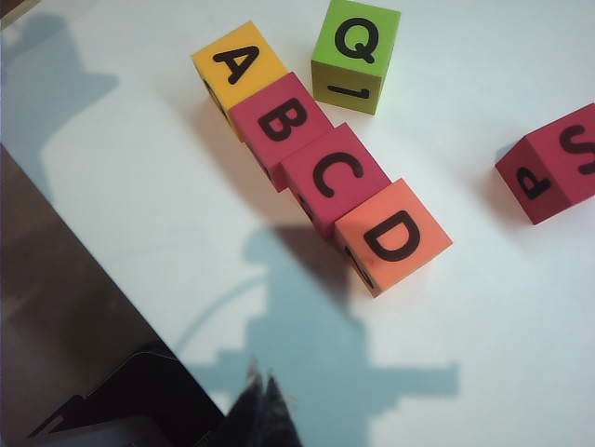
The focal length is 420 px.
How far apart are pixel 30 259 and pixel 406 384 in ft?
3.734

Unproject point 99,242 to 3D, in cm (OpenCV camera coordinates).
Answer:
(-15.1, 1.5, 31.4)

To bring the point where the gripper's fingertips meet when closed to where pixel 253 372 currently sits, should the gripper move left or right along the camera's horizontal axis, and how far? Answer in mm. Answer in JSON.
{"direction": "left", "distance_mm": 24}

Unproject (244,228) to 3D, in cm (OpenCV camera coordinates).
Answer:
(-4.3, 0.5, 30.8)

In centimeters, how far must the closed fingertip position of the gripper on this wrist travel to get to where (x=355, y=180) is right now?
18.0

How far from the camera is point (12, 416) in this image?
3.357 feet

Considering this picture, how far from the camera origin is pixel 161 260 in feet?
1.007

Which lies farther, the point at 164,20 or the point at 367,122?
the point at 164,20

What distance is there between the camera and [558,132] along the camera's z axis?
257 mm

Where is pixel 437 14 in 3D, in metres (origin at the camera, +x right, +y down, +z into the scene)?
(0.108, -0.166, 0.340)

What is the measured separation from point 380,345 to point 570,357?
12.1 cm

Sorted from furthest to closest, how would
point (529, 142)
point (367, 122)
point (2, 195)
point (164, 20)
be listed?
point (2, 195)
point (164, 20)
point (367, 122)
point (529, 142)

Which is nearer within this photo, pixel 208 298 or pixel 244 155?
pixel 208 298

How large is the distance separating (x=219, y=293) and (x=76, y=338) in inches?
37.03

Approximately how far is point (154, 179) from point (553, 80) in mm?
310

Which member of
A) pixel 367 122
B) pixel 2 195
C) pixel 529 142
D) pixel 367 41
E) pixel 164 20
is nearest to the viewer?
pixel 529 142

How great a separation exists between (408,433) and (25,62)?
411 millimetres

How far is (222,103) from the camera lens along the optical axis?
27.9cm

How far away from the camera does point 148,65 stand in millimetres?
347

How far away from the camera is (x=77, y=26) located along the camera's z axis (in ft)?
1.184

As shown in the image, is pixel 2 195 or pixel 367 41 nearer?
pixel 367 41

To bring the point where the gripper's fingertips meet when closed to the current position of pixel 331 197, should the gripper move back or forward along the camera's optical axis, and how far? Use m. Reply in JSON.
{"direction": "forward", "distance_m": 0.162}

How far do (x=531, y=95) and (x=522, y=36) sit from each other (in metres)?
0.051

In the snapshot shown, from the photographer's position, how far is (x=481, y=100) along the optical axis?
0.320m

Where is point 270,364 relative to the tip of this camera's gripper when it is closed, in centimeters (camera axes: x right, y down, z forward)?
(-1.3, 5.8, 18.9)

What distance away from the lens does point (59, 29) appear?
0.362 m

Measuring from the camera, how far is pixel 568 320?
0.913ft
